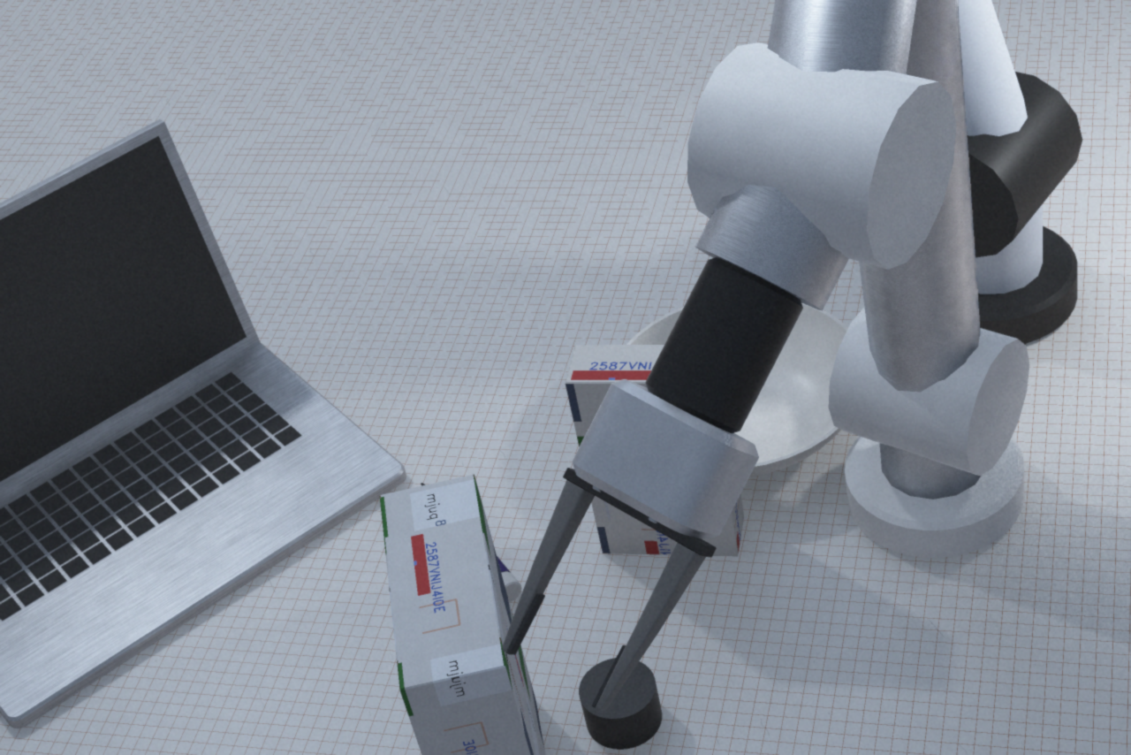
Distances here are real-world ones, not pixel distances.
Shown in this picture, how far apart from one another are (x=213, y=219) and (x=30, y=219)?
1.054 ft

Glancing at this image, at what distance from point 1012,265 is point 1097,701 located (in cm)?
37.1

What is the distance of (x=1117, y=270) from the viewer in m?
1.514

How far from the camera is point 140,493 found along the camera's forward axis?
1.487 meters

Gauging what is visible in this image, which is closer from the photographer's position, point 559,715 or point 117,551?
point 559,715

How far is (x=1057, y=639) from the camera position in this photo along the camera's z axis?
125.3 centimetres

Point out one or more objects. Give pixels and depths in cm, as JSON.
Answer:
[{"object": "laptop", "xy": [142, 426], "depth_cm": 154.8}, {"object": "cap", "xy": [626, 710], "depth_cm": 122.7}]

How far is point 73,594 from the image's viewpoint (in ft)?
4.651

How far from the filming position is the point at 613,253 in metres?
1.637

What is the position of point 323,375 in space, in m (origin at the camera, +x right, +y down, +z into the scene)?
(-0.197, -0.002, 1.579)

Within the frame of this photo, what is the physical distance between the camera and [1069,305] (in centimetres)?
147.0

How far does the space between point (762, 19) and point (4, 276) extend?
78.8 centimetres

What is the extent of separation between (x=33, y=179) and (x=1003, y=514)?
103.0cm

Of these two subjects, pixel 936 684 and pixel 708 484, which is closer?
pixel 708 484

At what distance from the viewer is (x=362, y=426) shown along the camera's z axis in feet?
4.998

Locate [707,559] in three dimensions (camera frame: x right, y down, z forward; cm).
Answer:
(9.9, 12.7, 135.7)

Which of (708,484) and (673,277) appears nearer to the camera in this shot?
(708,484)

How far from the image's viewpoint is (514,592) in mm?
1353
